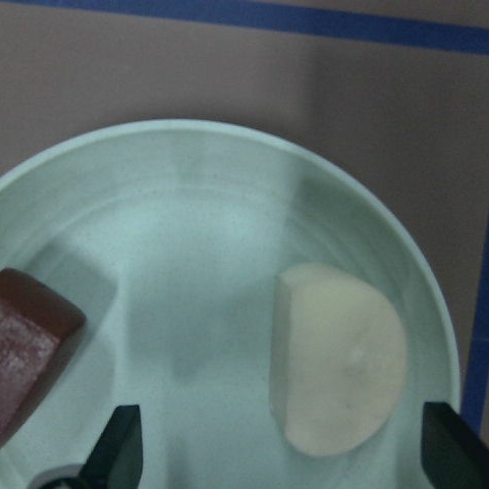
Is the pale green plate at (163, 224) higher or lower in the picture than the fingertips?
The pale green plate at (163, 224) is higher in the picture.
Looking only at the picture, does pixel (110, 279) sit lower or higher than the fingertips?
In the picture, pixel (110, 279) appears higher than the fingertips.
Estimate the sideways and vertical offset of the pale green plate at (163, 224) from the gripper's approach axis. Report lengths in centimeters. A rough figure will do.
The alignment correction needed for the pale green plate at (163, 224) in the gripper's own frame is 4 centimeters to the left and 6 centimeters up.
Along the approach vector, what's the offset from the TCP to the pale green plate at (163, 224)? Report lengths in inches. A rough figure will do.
1 inch from the fingertips.
